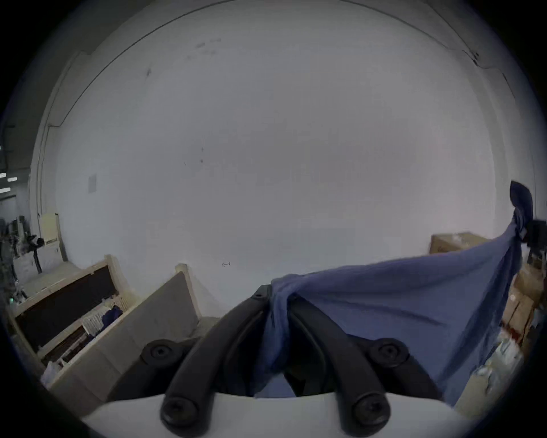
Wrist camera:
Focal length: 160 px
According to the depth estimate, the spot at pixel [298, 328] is 6.8 cm from the camera.
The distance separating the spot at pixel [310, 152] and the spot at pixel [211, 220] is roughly 58.2 cm.
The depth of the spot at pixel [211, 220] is 78.2 cm.
